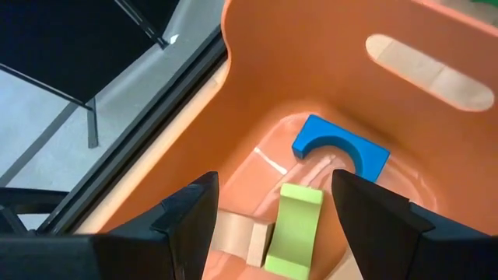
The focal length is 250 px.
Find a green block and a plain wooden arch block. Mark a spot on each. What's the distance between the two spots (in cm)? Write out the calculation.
Green block: pixel (288, 263), depth ≈ 16.7 cm
Plain wooden arch block: pixel (243, 233), depth ≈ 18.4 cm
Offset in the image plane ≈ 3.3 cm
Depth offset = 18.4 − 16.7 = 1.7 cm
Straight-line distance = √(offset in the image plane² + depth offset²) = √(3.3² + 1.7²) = 3.7 cm
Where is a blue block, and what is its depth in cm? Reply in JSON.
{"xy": [320, 133], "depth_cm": 17.8}
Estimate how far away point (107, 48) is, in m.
1.163
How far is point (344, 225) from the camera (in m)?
0.094
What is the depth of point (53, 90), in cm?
114.0
